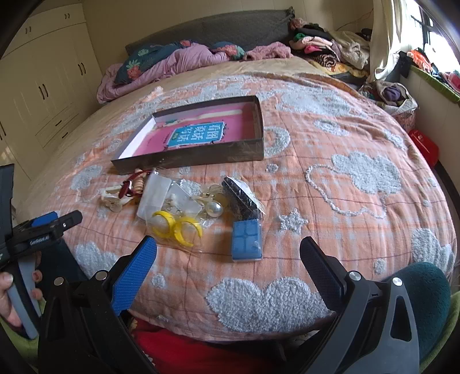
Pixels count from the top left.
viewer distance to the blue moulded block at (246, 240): 6.9 inches
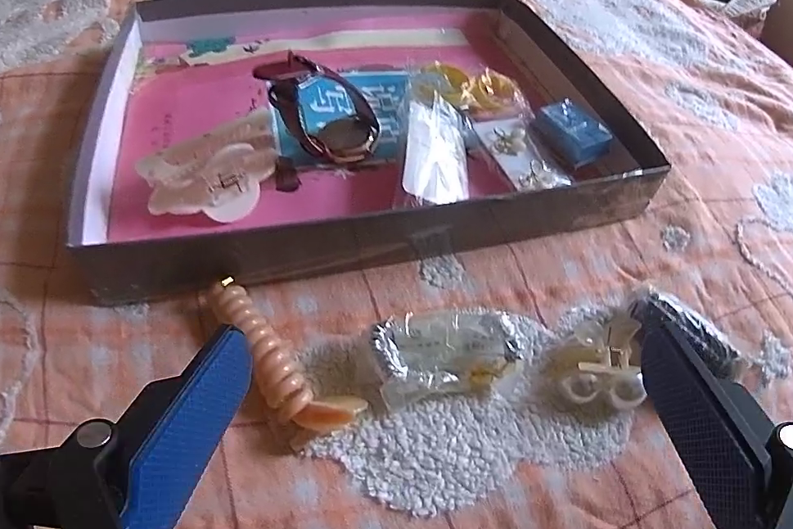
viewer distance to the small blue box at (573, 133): 11.2 inches
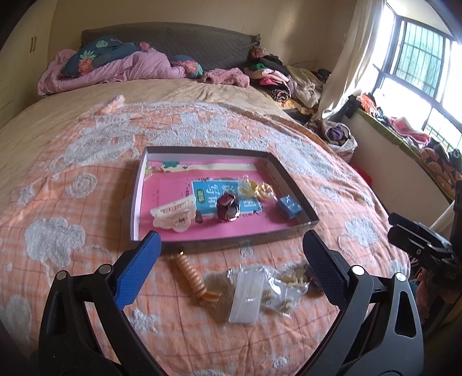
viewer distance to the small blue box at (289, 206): 12.3 inches
